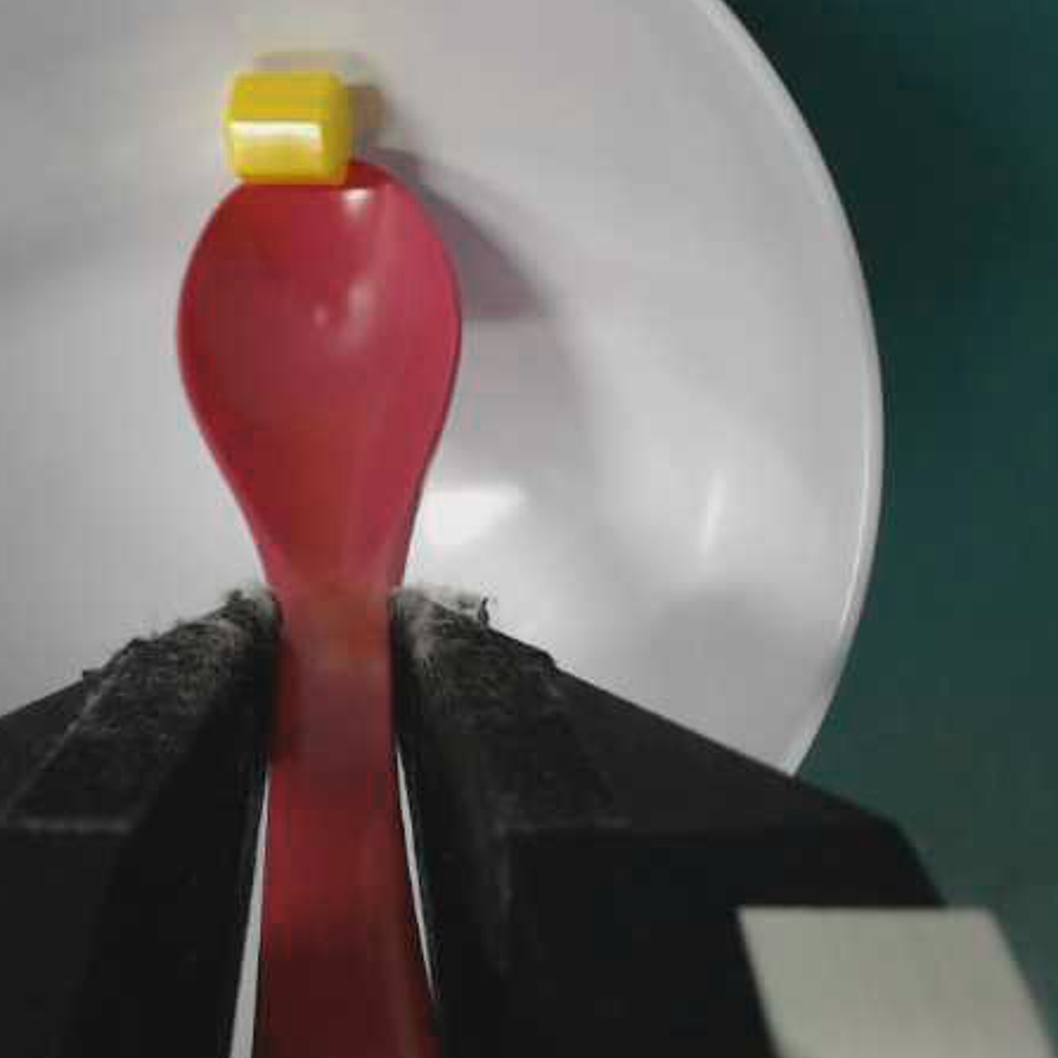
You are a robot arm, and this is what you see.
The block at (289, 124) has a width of 17 millimetres.
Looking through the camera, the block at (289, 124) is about 198 millimetres away.
